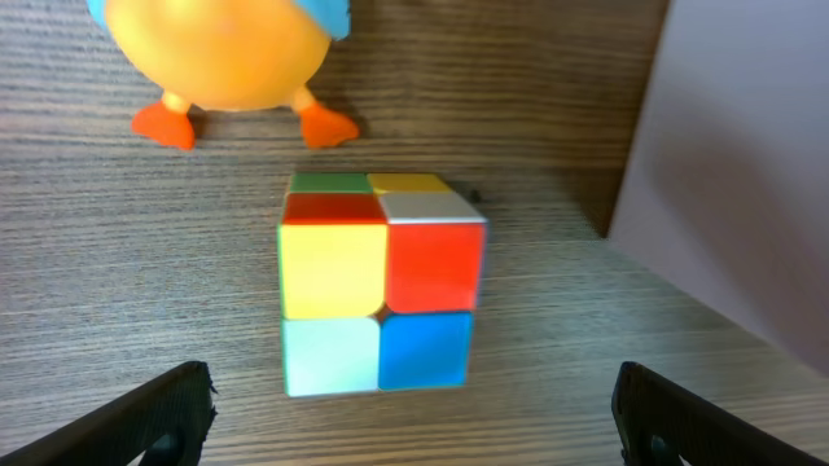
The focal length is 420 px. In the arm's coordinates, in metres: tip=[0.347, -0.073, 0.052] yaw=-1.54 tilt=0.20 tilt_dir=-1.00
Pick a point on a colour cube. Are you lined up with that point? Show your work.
Colour cube: pixel (381, 240)
Spot straight below the gripper: (401, 339)
Error right in the image ≈ -0.005 m
Error up in the image ≈ 0.028 m
Image right, in the arm's axes = (cos(yaw), sin(yaw)) = (cos(-1.54), sin(-1.54)) = (0.031, -1.000)
Image up, in the arm's axes = (-sin(yaw), cos(yaw)) = (1.000, 0.031)
Move = error right · image right + error up · image up = -0.005 · (0.031, -1.000) + 0.028 · (1.000, 0.031) = (0.028, 0.006) m
New position = tip + move = (0.347, -0.073) + (0.028, 0.006) = (0.375, -0.067) m
Distance to move = √(0.028² + 0.006²) = 0.029 m
Lined up (within 0.02 m)? 0.029 ≥ 0.02, so no
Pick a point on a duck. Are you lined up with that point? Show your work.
Duck: pixel (231, 53)
Spot straight below the gripper: (401, 339)
Error right in the image ≈ -0.035 m
Error up in the image ≈ 0.069 m
Image right, in the arm's axes = (cos(yaw), sin(yaw)) = (cos(-1.54), sin(-1.54)) = (0.031, -1.000)
Image up, in the arm's axes = (-sin(yaw), cos(yaw)) = (1.000, 0.031)
Move = error right · image right + error up · image up = -0.035 · (0.031, -1.000) + 0.069 · (1.000, 0.031) = (0.068, 0.037) m
New position = tip + move = (0.347, -0.073) + (0.068, 0.037) = (0.415, -0.036) m
Distance to move = √(0.068² + 0.037²) = 0.077 m
Lined up (within 0.02 m)? 0.077 ≥ 0.02, so no
